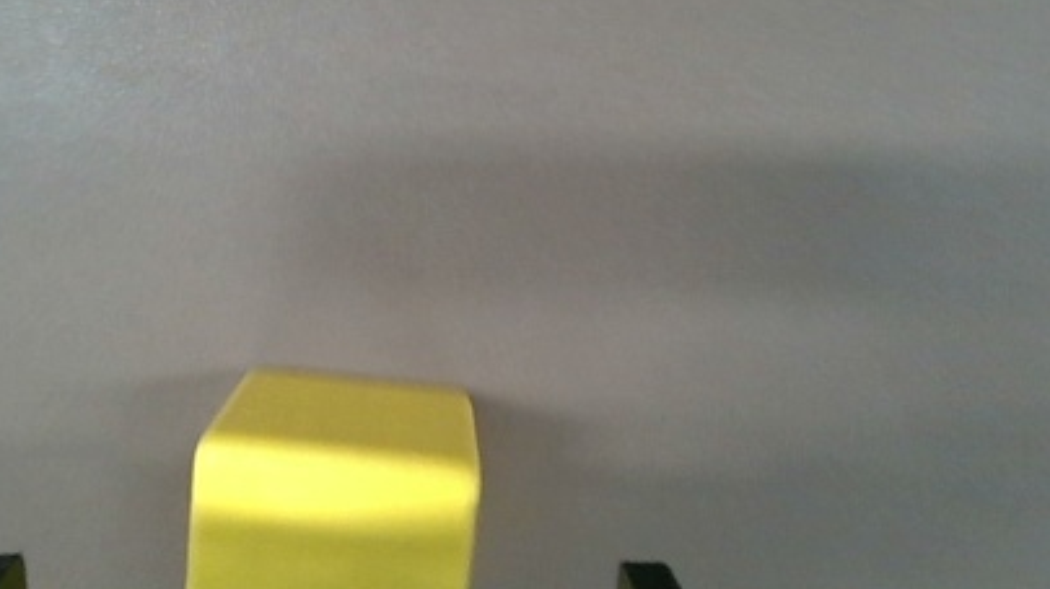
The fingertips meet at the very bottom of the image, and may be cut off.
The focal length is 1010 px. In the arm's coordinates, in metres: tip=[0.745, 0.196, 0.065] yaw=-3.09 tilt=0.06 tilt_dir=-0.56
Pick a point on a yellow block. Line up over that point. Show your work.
Yellow block: pixel (333, 551)
Where the gripper would land: (335, 573)
Error right in the image ≈ 0.000 m
Error up in the image ≈ 0.004 m
Image right, in the arm's axes = (cos(yaw), sin(yaw)) = (cos(-3.09), sin(-3.09)) = (-0.999, -0.052)
Image up, in the arm's axes = (-sin(yaw), cos(yaw)) = (0.052, -0.999)
Move = error right * image right + error up * image up = 0.000 * (-0.999, -0.052) + 0.004 * (0.052, -0.999) = (0.000, -0.004) m
New position = tip + move = (0.745, 0.196) + (0.000, -0.004) = (0.745, 0.192) m
Length of the move = sqrt(0.000^2 + (-0.004)^2) = 0.004 m
Already lined up (within 0.02 m)? 0.004 < 0.02, so yes
